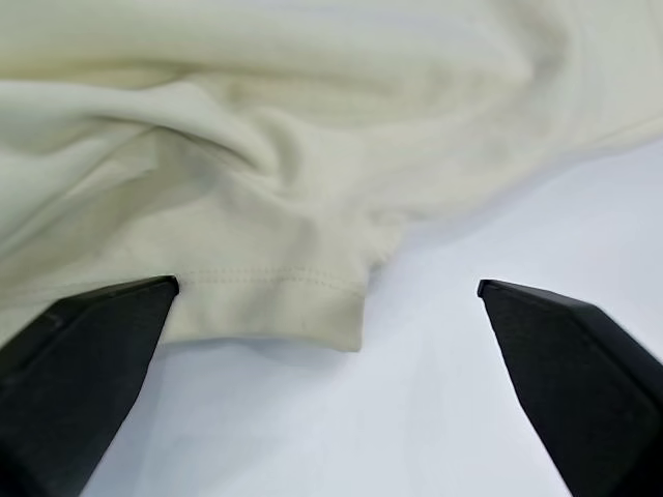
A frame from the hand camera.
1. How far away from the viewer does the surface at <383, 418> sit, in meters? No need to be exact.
0.12 m
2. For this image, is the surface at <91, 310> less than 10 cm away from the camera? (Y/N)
Y
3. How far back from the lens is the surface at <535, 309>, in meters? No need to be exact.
0.07 m
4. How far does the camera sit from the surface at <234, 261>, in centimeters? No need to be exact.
10 cm
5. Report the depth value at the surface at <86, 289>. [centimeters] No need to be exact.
9 cm
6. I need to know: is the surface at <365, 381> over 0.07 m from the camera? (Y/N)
Y
